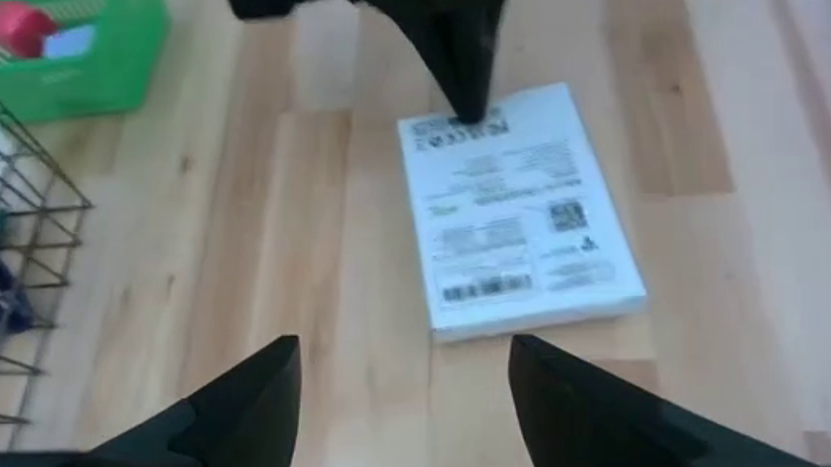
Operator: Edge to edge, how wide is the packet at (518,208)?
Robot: Roughly 3.5 inches.
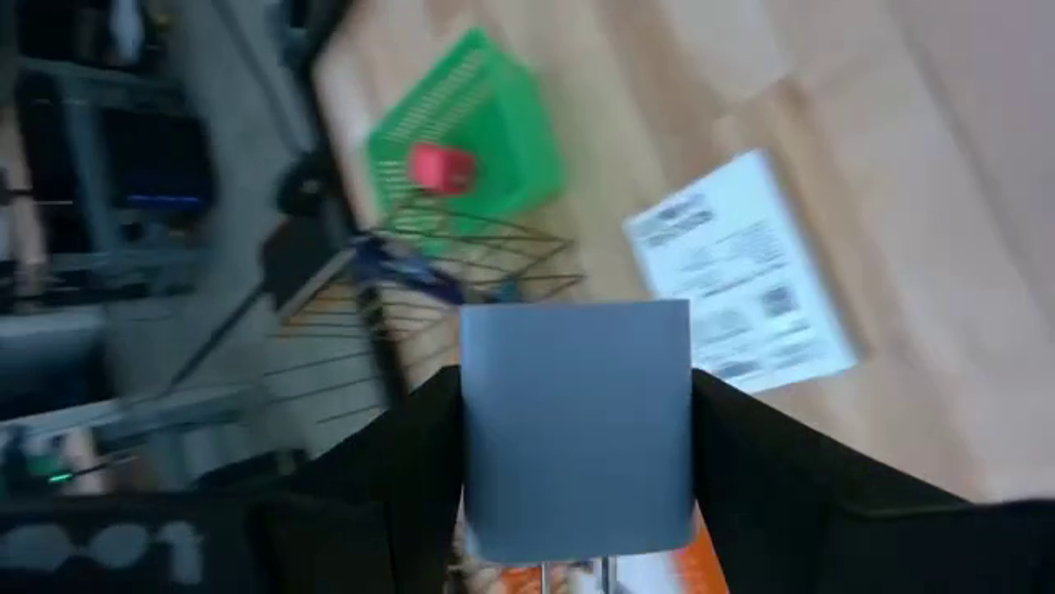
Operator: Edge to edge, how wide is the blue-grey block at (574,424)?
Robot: Roughly 1.5 inches.
